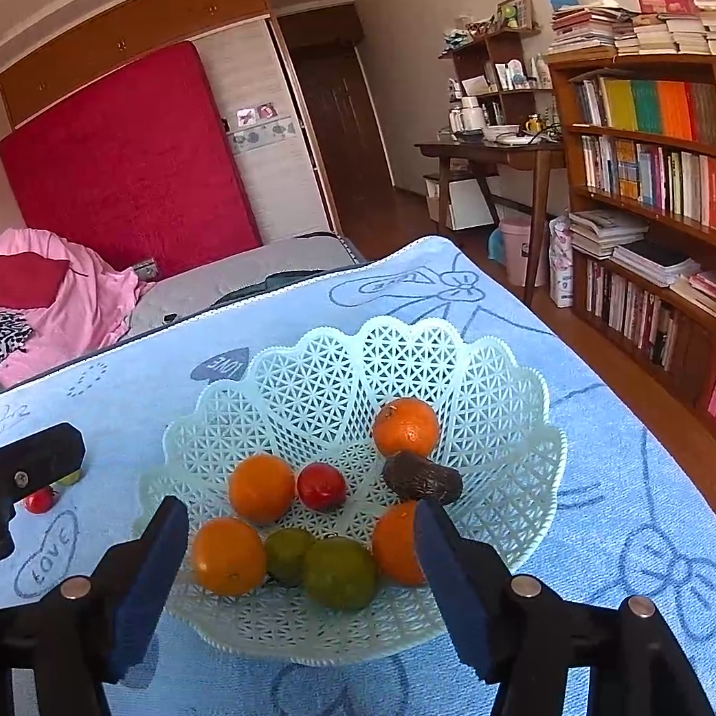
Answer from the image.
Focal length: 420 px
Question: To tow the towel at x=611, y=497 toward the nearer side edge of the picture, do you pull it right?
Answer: yes

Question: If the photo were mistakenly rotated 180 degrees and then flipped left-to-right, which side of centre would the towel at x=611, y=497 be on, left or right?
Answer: right

